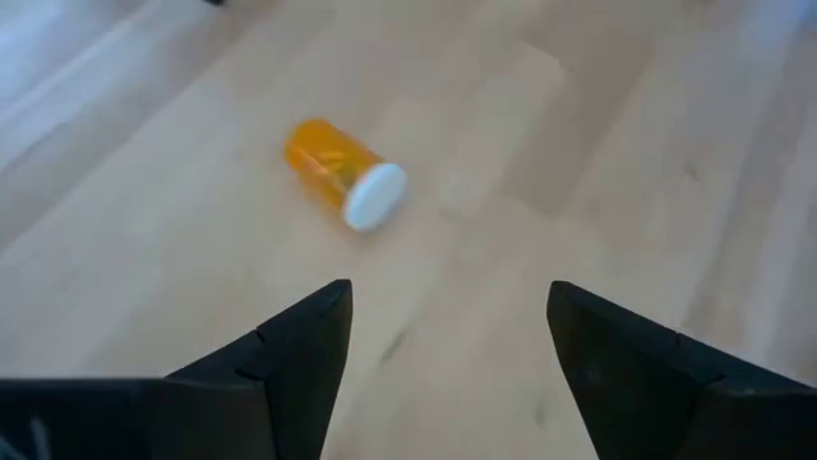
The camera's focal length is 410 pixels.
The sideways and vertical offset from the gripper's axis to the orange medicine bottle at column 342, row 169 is 5.1 cm to the left and 0.9 cm up.
